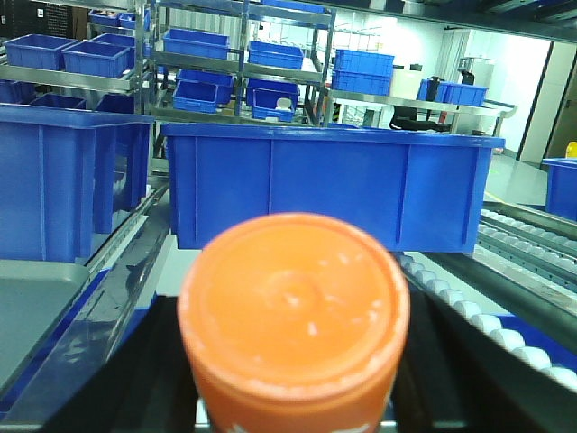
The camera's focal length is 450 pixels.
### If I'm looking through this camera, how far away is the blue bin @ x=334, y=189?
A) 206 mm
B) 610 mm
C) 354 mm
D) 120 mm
B

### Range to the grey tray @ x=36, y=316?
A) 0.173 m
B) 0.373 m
B

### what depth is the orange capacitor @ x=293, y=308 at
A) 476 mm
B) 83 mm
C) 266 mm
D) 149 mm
B

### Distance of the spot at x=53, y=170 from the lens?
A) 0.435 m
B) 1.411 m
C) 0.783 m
A

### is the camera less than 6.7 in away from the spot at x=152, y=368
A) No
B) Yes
B

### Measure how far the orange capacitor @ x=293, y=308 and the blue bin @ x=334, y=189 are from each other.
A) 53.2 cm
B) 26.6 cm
A

